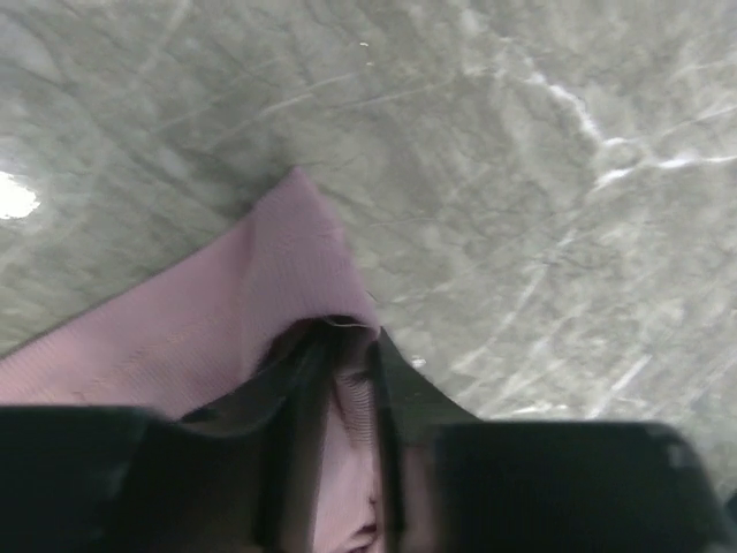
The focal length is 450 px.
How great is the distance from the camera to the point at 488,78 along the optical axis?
0.155 m

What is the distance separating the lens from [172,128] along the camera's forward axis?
0.123 metres

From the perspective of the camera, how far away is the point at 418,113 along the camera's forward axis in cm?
15.0

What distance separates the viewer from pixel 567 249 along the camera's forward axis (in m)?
0.208

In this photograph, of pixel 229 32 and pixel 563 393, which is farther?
pixel 563 393

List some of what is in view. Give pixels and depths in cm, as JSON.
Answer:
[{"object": "pink cloth", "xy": [230, 311], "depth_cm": 15.2}]

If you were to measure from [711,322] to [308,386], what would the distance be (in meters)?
0.312

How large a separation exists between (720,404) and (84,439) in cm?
45.5

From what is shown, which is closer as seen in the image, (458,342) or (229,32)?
(229,32)

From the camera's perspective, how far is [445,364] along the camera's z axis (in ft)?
0.681

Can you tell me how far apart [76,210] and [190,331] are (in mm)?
50

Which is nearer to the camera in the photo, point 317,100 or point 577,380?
point 317,100

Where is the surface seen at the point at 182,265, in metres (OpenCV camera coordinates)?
(-0.058, -0.004, 0.140)

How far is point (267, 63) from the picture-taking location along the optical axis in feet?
0.413

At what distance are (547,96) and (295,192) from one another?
103 millimetres

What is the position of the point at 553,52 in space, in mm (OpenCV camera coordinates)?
(67, -82, 161)

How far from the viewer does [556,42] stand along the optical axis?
160mm

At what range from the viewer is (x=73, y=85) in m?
0.111
